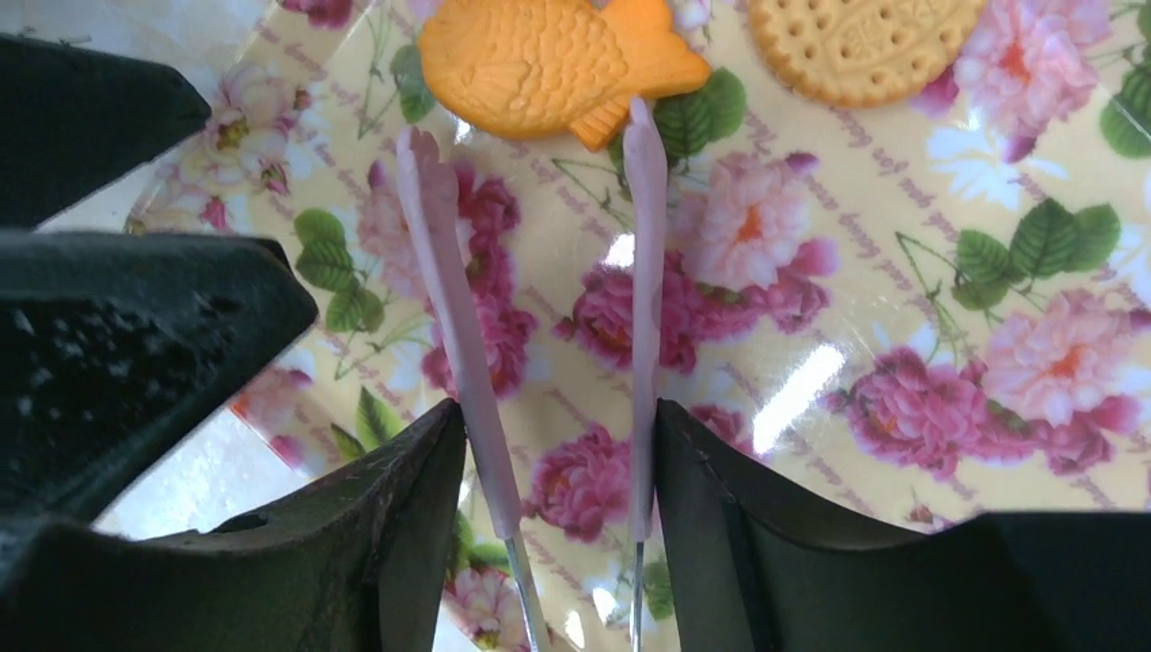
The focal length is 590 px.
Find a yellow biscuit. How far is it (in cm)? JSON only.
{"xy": [857, 50], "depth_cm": 12.1}
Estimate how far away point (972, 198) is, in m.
0.134
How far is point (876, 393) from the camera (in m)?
0.145
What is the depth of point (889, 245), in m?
0.138
